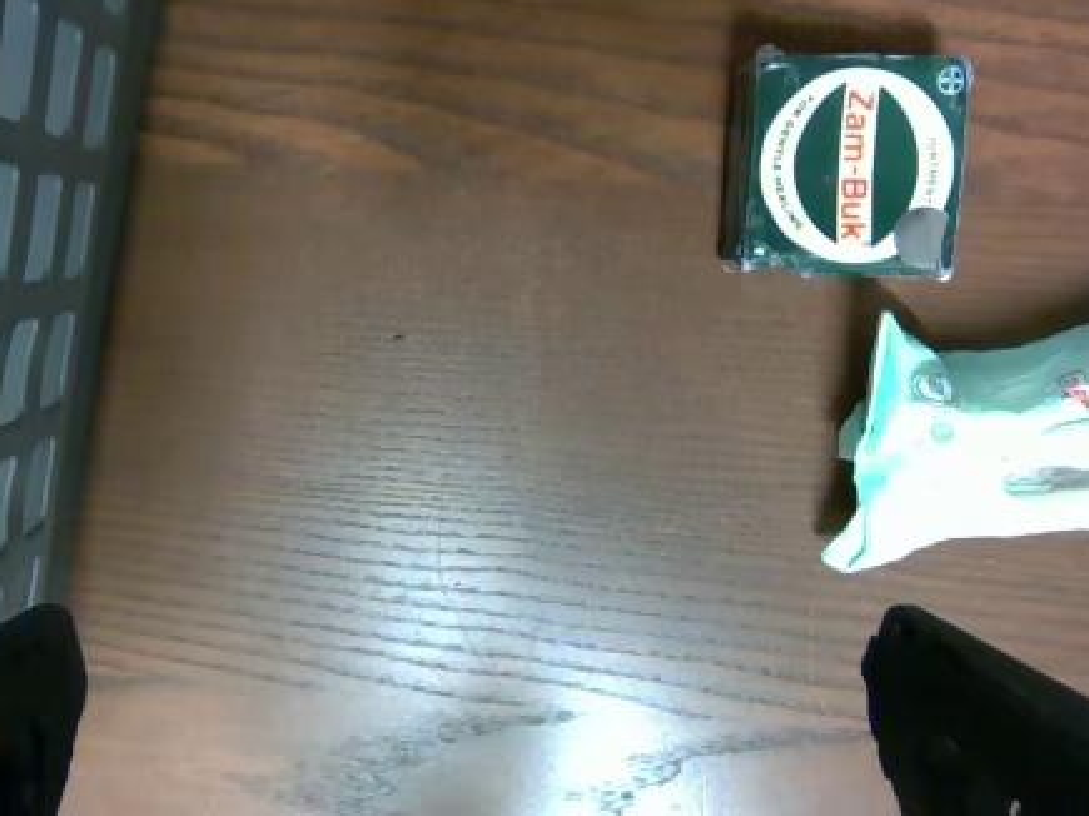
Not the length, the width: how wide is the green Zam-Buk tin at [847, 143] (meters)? ~0.065 m.
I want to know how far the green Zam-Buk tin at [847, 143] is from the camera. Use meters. ~0.233 m.
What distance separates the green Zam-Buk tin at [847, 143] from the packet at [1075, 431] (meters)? ~0.103 m.
